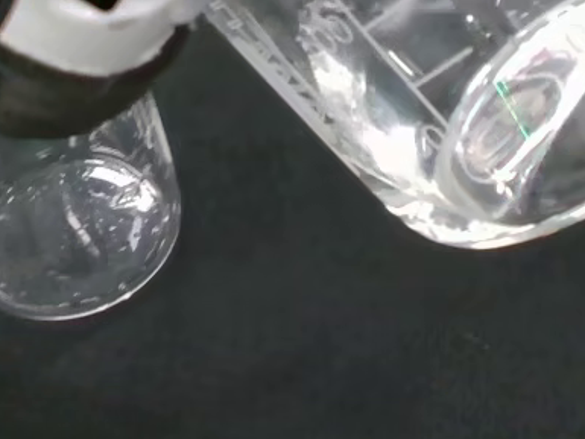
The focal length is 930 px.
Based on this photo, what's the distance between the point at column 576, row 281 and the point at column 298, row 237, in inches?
around 3 in

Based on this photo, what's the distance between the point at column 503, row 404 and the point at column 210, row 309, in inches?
around 3 in

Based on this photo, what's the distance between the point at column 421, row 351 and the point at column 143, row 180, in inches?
around 3 in

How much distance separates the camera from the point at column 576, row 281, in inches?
around 10 in

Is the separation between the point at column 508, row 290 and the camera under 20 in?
yes

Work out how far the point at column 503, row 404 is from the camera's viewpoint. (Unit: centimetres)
around 23 cm

